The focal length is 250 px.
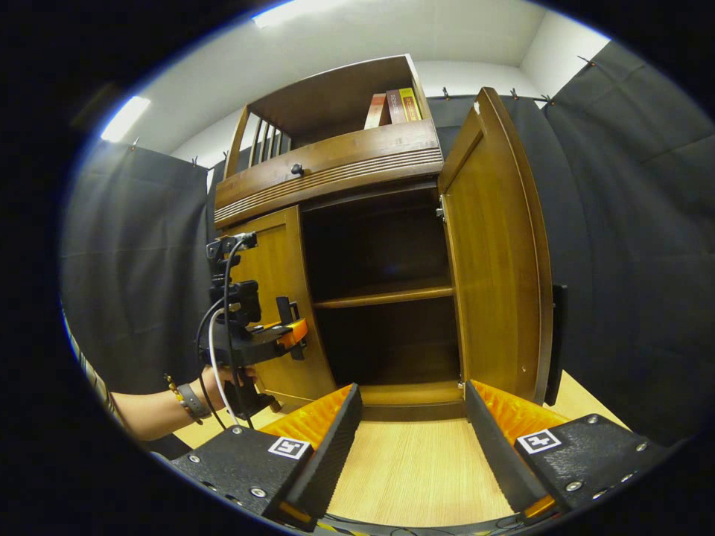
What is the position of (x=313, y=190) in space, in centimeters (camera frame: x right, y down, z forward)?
(-10.1, -18.7, 48.7)

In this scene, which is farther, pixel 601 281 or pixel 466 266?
pixel 601 281

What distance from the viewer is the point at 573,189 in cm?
67.8

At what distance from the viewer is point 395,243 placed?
0.839m

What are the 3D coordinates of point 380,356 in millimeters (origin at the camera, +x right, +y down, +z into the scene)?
(76, 368, 820)

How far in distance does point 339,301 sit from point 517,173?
447 millimetres

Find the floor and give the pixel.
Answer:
(409,469)

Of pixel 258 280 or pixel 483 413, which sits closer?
pixel 483 413

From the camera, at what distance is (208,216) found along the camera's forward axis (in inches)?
52.88

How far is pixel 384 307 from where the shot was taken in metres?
0.875

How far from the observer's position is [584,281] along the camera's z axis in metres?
0.675

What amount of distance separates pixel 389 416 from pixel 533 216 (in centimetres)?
66.8

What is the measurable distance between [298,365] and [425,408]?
0.373 m

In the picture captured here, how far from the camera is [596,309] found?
2.074 ft

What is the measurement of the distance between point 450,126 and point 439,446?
4.437 feet

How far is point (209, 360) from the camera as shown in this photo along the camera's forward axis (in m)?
0.255

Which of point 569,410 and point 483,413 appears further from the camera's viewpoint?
point 569,410

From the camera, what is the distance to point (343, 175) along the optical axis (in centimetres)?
46.5
